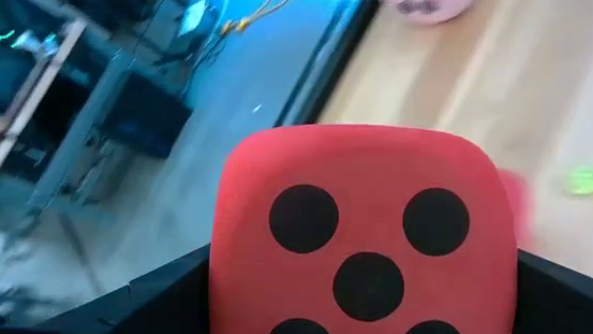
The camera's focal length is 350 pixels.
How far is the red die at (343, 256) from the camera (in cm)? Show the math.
True size ~ 7.7 cm
Edge pixels: (211, 256), (516, 256)
Size in the image = 516 - 211 = 305 px
Distance from the camera = focal length * true size / size in the image = 350 * 7.7 / 305 = 8.8 cm
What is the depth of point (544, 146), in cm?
26.5
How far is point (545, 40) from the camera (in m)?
0.299
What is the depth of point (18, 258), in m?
3.129
